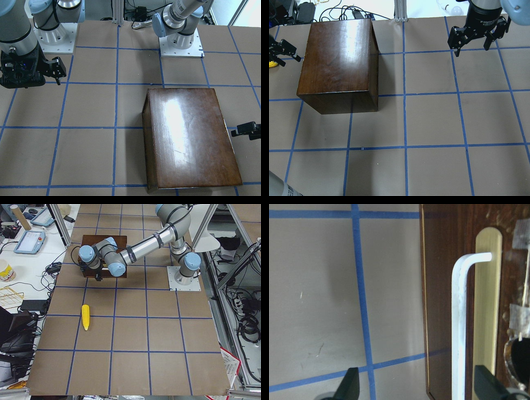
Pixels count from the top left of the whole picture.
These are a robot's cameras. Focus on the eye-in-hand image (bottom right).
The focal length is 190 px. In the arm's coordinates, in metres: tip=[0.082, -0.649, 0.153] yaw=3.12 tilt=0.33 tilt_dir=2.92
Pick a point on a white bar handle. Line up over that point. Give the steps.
White bar handle: pixel (458, 327)
Where the gripper would land: (377, 322)
Error right in the image: about 0.046 m
Error up in the image: about 0.031 m (measured parallel to the ground, though from here the point appears below the landing spot)
Image right, in the arm's axes = (cos(yaw), sin(yaw)) = (cos(3.12), sin(3.12)) = (-1.000, 0.022)
Image up, in the arm's axes = (-sin(yaw), cos(yaw)) = (-0.022, -1.000)
Move = error right * image right + error up * image up = 0.046 * (-1.000, 0.022) + 0.031 * (-0.022, -1.000) = (-0.047, -0.030) m
New position = tip + move = (0.082, -0.649) + (-0.047, -0.030) = (0.035, -0.679) m
Length of the move = sqrt((-0.047)^2 + (-0.030)^2) = 0.056 m
Lined up already (within 0.02 m)? 0.056 >= 0.02, so no
